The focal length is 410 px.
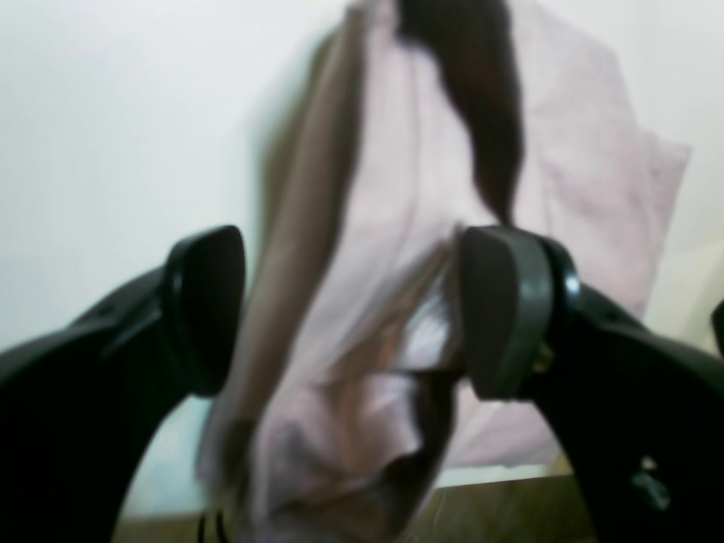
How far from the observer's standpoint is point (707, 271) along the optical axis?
1.270ft

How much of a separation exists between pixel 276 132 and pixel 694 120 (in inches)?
12.46

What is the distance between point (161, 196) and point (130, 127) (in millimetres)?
20

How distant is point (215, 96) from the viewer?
0.120 metres

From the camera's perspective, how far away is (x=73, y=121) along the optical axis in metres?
0.104

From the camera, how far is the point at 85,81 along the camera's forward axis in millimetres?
103

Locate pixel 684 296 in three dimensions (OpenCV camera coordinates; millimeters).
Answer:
(294, 23, 374)

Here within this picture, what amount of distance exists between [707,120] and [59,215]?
40.3 centimetres

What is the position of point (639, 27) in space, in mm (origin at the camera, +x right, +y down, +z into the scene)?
(155, -136, 229)

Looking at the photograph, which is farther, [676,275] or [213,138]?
[676,275]

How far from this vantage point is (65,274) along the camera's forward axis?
0.111 m

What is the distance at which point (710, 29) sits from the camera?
27.2 cm

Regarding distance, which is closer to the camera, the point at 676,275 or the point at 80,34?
the point at 80,34

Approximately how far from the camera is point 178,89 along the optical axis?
11.4 centimetres

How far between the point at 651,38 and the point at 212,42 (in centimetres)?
25.1

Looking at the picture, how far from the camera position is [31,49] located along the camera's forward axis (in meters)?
0.096

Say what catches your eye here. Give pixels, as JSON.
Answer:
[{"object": "t-shirt", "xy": [409, 189]}]

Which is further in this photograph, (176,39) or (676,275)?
(676,275)
